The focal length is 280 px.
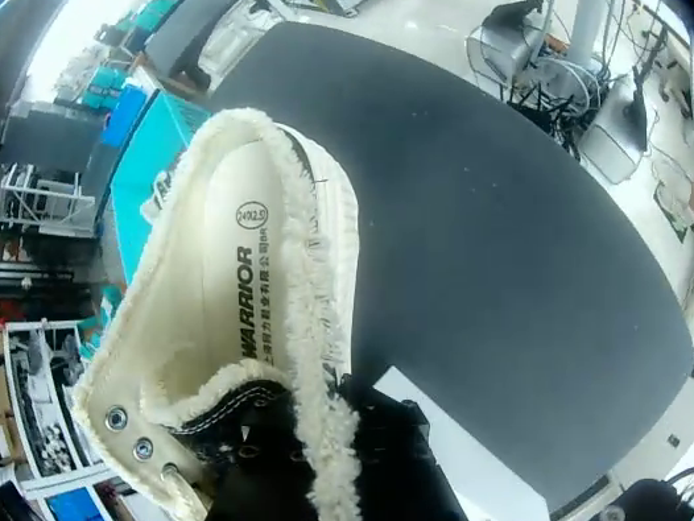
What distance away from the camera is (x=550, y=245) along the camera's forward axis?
0.291m

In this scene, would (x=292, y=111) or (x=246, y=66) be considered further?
(x=246, y=66)

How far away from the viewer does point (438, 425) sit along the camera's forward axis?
0.314 metres

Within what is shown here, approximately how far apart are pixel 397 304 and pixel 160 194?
1.717 feet

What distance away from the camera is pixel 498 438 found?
288 millimetres

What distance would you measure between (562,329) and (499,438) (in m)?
0.173

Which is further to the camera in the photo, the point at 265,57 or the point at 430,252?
the point at 265,57

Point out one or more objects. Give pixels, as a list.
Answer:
- printed insole [246, 282]

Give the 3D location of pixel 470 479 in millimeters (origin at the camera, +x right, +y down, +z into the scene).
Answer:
(190, 319, 287)

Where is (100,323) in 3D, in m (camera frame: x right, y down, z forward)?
(-1.397, 0.339, 1.093)

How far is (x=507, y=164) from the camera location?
0.320 meters

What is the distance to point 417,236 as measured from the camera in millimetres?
365

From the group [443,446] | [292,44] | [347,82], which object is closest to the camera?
[443,446]

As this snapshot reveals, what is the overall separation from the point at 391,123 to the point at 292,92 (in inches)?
9.03

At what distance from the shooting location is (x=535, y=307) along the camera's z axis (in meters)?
0.295

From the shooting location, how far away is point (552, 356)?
0.276m

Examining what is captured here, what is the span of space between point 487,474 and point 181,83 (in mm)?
1592

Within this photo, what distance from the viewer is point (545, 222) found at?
29.6 cm
